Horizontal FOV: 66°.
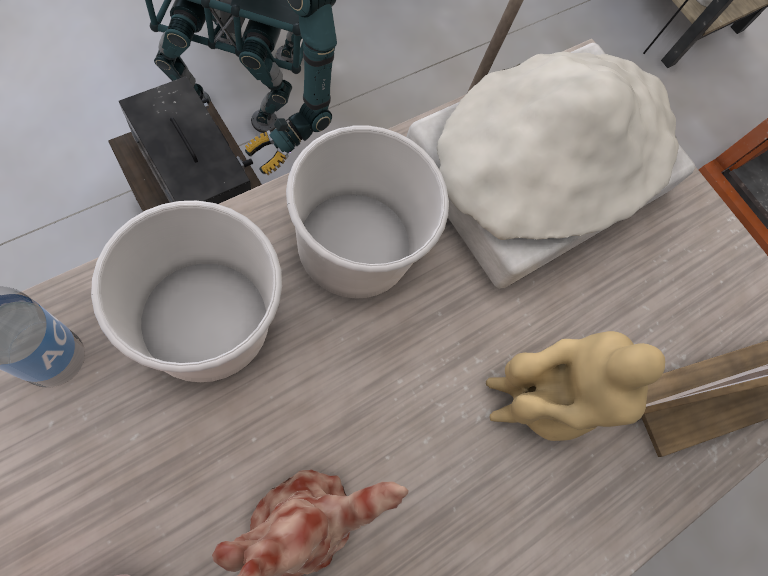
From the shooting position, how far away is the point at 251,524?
92.6cm

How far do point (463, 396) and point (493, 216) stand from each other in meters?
0.328

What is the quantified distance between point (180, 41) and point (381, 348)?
1.276 meters

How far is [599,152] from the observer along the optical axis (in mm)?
1041

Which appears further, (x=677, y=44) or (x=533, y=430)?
(x=677, y=44)

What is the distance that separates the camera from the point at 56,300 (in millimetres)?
1002

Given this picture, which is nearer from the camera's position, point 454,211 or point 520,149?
point 520,149

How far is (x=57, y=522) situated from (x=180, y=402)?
0.244 m

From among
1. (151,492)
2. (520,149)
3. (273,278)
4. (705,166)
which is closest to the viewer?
(273,278)

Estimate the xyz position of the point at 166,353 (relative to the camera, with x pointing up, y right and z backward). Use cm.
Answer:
(-11.2, -37.0, -99.9)

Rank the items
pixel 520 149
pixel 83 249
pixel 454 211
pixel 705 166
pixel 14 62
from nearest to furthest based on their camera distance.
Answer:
1. pixel 520 149
2. pixel 454 211
3. pixel 83 249
4. pixel 14 62
5. pixel 705 166

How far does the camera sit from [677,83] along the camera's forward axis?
2.615m

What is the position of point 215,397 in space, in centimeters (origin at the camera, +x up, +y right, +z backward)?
(-18.5, -28.5, -99.2)

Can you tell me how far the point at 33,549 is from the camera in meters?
0.876

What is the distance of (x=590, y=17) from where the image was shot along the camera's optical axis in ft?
8.737

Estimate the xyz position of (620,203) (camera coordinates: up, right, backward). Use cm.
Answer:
(15.7, 43.8, -108.8)

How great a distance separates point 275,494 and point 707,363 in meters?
0.855

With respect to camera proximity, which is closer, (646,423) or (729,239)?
(646,423)

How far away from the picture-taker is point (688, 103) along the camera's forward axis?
258.5 cm

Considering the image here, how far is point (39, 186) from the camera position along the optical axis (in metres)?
1.975

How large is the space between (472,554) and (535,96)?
805mm

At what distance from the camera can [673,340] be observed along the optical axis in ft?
3.848

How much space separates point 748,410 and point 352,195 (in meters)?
0.873
